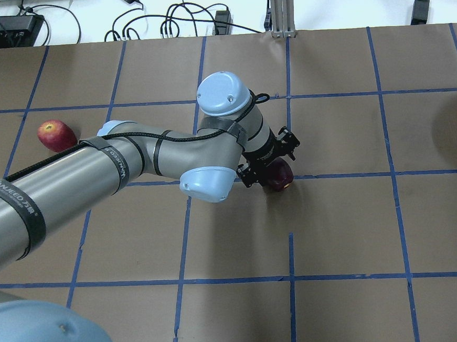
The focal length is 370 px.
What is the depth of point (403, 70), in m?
0.995
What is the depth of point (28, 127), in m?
0.988
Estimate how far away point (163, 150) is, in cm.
54.8
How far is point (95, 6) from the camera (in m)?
1.290
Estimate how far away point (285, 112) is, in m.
0.959
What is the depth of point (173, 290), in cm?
78.7
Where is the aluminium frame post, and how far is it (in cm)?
(282, 7), 97.2 cm
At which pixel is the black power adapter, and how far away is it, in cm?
(23, 31), 122.6 cm
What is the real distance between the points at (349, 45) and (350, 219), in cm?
51.9
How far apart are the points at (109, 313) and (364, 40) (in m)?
0.951
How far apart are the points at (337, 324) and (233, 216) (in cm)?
32.7
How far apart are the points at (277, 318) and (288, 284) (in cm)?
7.3
